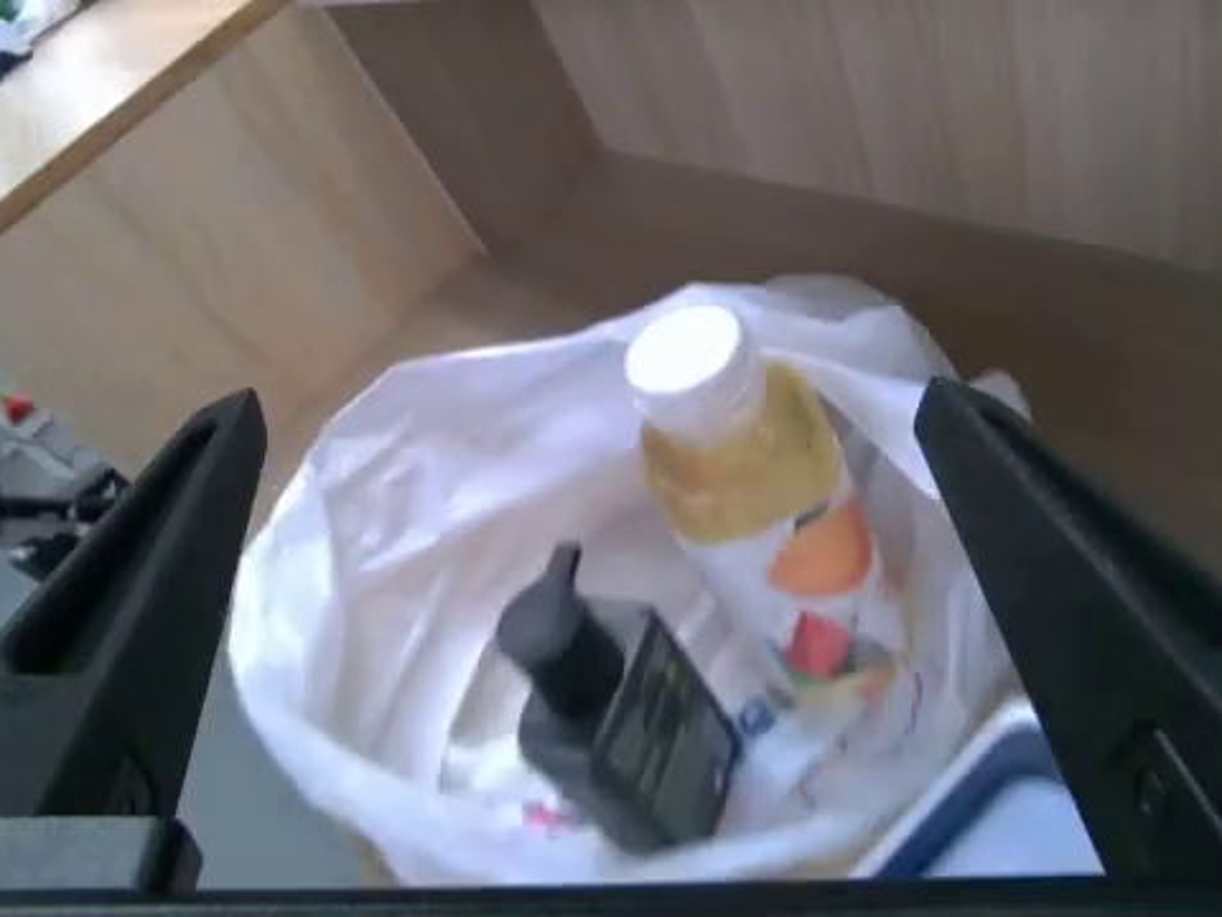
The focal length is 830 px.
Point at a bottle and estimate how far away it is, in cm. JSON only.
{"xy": [627, 737], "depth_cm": 28.7}
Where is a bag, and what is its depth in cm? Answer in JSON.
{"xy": [474, 462], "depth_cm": 41.4}
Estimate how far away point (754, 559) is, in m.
0.264
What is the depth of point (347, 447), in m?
0.414
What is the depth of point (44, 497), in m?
1.698
